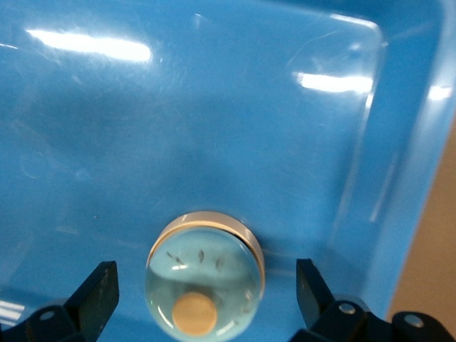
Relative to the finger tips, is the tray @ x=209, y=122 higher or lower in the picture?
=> Higher.
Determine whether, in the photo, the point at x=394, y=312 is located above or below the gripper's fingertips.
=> Below.
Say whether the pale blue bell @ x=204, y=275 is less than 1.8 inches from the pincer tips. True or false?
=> true
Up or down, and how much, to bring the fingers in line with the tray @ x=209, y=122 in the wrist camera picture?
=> 3.0 inches up.
